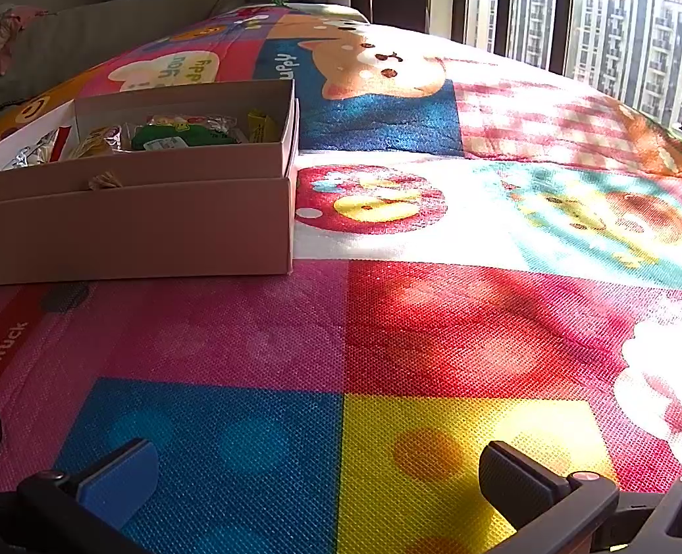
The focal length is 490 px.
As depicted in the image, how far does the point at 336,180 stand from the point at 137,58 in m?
0.344

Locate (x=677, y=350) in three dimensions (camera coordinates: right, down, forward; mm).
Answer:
(171, 32, 204)

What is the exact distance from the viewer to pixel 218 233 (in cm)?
22.9

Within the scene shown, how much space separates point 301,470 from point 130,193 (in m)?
0.150

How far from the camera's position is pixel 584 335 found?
8.41 inches

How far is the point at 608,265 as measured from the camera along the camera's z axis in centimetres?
27.3

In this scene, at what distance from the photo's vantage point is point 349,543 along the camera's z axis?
12.6 cm

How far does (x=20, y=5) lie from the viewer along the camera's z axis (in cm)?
107.7

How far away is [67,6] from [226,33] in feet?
3.704

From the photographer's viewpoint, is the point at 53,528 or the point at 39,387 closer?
the point at 53,528

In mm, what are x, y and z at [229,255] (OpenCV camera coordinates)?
(-54, -11, 235)

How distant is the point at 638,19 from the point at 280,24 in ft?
7.769

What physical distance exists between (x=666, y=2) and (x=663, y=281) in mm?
2413

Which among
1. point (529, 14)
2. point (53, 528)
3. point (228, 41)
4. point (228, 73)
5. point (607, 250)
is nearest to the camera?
point (53, 528)

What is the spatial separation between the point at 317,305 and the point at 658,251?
0.248 m

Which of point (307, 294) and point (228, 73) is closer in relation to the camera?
point (307, 294)

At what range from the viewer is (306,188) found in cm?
34.6

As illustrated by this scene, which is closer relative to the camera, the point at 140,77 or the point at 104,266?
the point at 104,266

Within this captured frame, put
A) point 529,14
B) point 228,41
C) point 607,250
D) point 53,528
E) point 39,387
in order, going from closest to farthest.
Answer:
point 53,528 < point 39,387 < point 607,250 < point 228,41 < point 529,14

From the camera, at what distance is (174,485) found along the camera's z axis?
13.9 cm

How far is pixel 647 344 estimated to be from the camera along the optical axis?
0.208 m

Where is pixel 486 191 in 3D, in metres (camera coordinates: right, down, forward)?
(0.109, -0.066, 0.357)

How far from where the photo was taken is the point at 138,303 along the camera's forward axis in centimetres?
22.3
